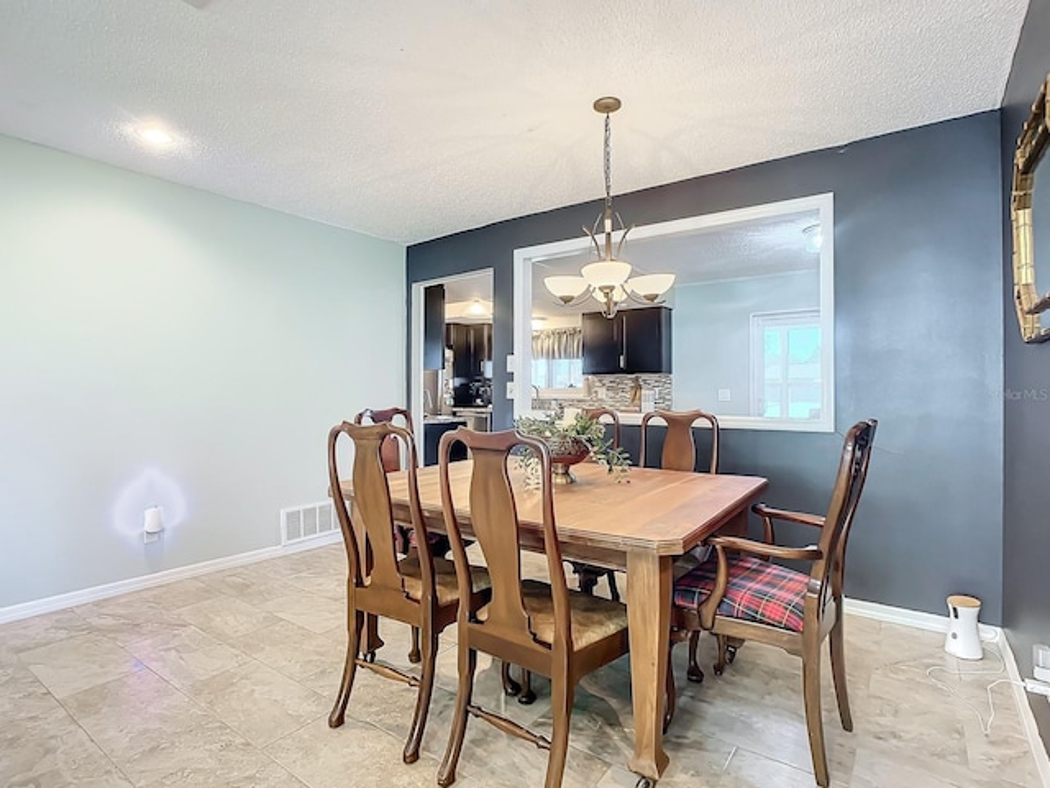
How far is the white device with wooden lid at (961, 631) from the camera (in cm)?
245.1
